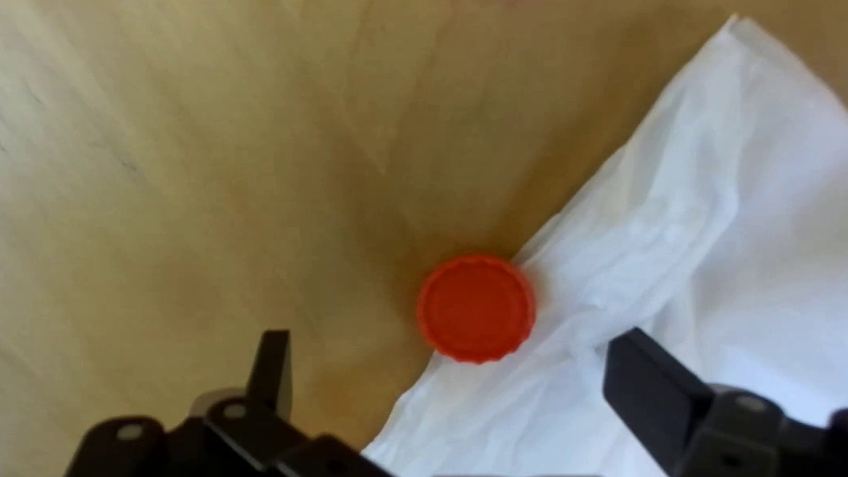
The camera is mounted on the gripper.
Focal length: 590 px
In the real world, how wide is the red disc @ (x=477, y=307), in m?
0.032 m
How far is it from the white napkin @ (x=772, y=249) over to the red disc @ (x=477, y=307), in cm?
8.0 cm
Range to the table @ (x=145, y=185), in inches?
6.0 in
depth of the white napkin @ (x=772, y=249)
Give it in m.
0.159 m
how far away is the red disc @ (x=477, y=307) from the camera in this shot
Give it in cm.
16.2 cm
